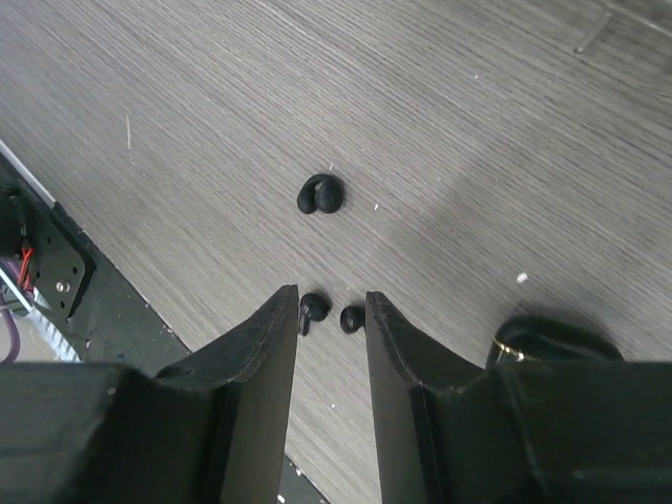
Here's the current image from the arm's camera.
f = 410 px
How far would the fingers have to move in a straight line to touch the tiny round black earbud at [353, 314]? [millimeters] approx. 78 millimeters
